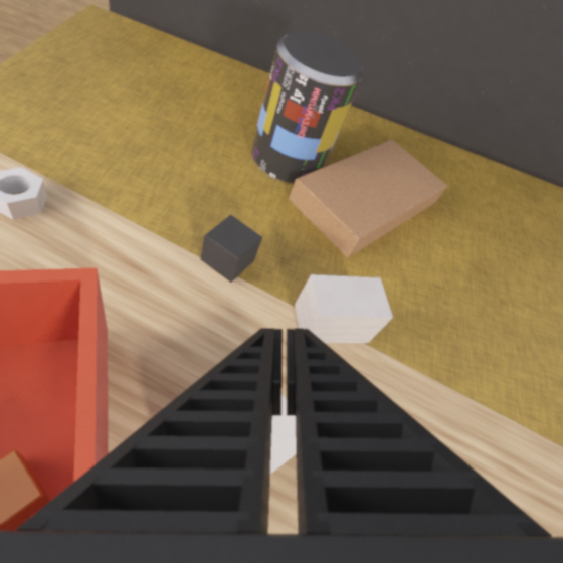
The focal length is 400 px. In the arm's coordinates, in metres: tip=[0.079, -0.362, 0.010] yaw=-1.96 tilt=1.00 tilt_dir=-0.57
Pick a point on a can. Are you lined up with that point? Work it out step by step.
Can: at (304, 105)
Going straight down, the gripper lands at: (232, 429)
Offset right in the picture ~ 0.032 m
Offset up in the picture ~ 0.243 m
Picture right, in the arm's axes = (cos(yaw), sin(yaw)) = (cos(-1.96), sin(-1.96)) = (-0.379, -0.925)
Picture up, in the arm's axes = (-sin(yaw), cos(yaw)) = (0.925, -0.379)
Move = offset right * picture right + offset up * picture up = 0.032 * (-0.379, -0.925) + 0.243 * (0.925, -0.379) = (0.213, -0.122) m
New position = tip + move = (0.079, -0.362) + (0.213, -0.122) = (0.292, -0.484) m
Length of the move = sqrt(0.213**2 + (-0.122)**2) = 0.245 m
Lined up (within 0.02 m)? 0.245 >= 0.02, so no
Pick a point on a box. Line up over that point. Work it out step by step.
Box: at (366, 195)
Going straight down, the gripper lands at: (232, 429)
Offset right in the picture ~ 0.110 m
Offset up in the picture ~ 0.222 m
Picture right, in the arm's axes = (cos(yaw), sin(yaw)) = (cos(-1.96), sin(-1.96)) = (-0.379, -0.925)
Picture up, in the arm's axes = (-sin(yaw), cos(yaw)) = (0.925, -0.379)
Move = offset right * picture right + offset up * picture up = 0.110 * (-0.379, -0.925) + 0.222 * (0.925, -0.379) = (0.164, -0.186) m
New position = tip + move = (0.079, -0.362) + (0.164, -0.186) = (0.243, -0.548) m
Length of the move = sqrt(0.164**2 + (-0.186)**2) = 0.248 m
Lined up before moving (within 0.02 m)? 0.248 >= 0.02, so no
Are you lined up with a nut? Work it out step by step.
Nut: at (23, 201)
Going straight down, the gripper lands at: (232, 429)
Offset right in the picture ~ -0.156 m
Offset up in the picture ~ 0.150 m
Picture right, in the arm's axes = (cos(yaw), sin(yaw)) = (cos(-1.96), sin(-1.96)) = (-0.379, -0.925)
Picture up, in the arm's axes = (-sin(yaw), cos(yaw)) = (0.925, -0.379)
Move = offset right * picture right + offset up * picture up = -0.156 * (-0.379, -0.925) + 0.150 * (0.925, -0.379) = (0.198, 0.087) m
New position = tip + move = (0.079, -0.362) + (0.198, 0.087) = (0.277, -0.275) m
Length of the move = sqrt(0.198**2 + 0.087**2) = 0.216 m
Lined up (within 0.02 m)? 0.216 >= 0.02, so no
